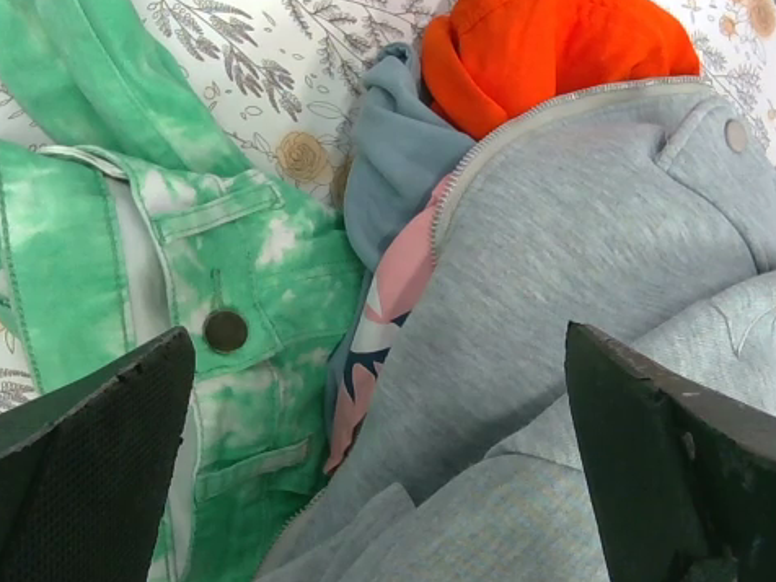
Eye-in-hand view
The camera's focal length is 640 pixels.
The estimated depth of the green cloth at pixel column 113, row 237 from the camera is 24 cm.
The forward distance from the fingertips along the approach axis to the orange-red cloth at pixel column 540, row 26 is 19 cm.
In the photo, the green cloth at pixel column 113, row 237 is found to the left of the gripper.
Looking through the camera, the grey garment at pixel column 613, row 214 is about 24 cm away.
